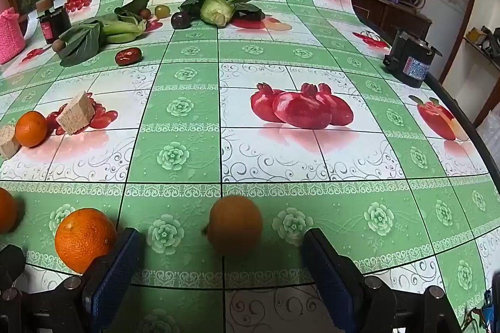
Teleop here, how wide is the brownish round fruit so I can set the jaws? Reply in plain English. Looks like 25 mm.
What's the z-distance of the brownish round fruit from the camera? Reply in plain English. Somewhere near 102 mm.
